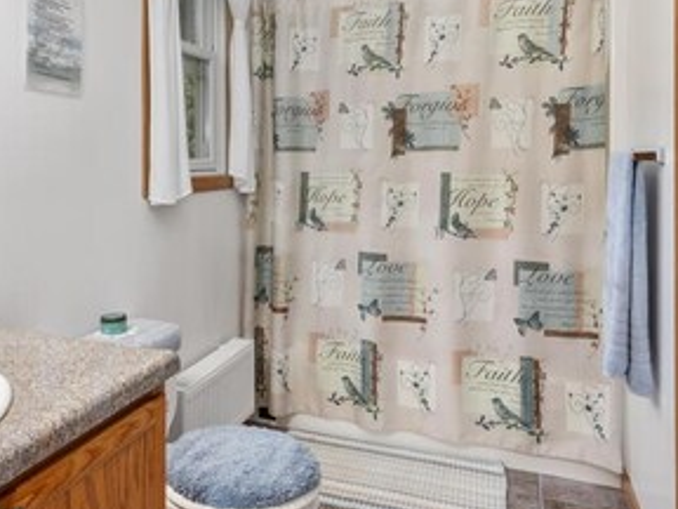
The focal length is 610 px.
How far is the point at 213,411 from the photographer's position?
7.17 feet

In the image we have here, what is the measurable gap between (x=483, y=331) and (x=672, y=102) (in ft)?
3.85

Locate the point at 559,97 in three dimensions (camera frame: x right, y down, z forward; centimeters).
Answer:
(78, -58, 231)

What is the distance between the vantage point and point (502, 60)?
2.35m

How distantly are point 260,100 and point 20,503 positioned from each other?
214cm

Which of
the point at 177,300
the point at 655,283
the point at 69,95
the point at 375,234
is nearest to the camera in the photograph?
the point at 69,95

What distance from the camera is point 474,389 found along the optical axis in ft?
8.37

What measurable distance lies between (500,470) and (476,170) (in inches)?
44.5

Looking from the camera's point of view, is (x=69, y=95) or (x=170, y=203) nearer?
(x=69, y=95)

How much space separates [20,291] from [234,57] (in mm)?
1388

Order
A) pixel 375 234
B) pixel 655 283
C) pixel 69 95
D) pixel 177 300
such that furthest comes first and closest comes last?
pixel 375 234
pixel 177 300
pixel 655 283
pixel 69 95

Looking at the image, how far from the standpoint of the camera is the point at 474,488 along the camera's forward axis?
2.39m

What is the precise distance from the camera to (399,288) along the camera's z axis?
2.58 m

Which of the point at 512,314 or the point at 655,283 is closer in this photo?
the point at 655,283

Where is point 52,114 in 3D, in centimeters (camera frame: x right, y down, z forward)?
(-75, -37, 148)

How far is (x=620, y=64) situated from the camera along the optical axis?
82.6 inches

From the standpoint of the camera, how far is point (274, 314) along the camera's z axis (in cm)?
272

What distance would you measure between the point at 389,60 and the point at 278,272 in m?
1.01

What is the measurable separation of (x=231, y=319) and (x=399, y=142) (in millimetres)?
1020

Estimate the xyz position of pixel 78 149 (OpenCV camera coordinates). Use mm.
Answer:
(-726, -291, 1590)

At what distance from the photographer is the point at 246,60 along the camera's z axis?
97.2 inches

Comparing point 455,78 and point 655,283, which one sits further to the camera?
point 455,78

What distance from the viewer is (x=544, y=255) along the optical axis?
2416 mm
